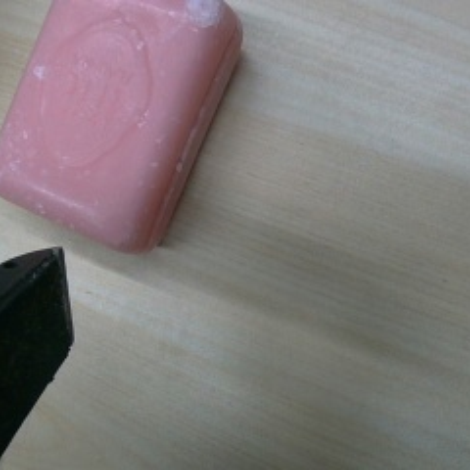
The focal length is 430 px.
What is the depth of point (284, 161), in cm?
14.0
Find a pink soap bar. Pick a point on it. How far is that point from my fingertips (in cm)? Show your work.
Where the fingertips would meet: at (271, 259), depth ≈ 11.2 cm
Pink soap bar: at (130, 65), depth ≈ 11.8 cm
Ahead = object depth − fingertip depth = 11.8 − 11.2 = 0.6 cm
Right of the fingertips ≈ -3.9 cm
Down from the fingertips ≈ -5.4 cm
Straight-line distance = √(ahead² + right² + down²) = √(0.6² + (-3.9)² + (-5.4)²) = 6.7 cm
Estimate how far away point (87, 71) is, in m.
0.121
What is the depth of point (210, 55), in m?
0.119
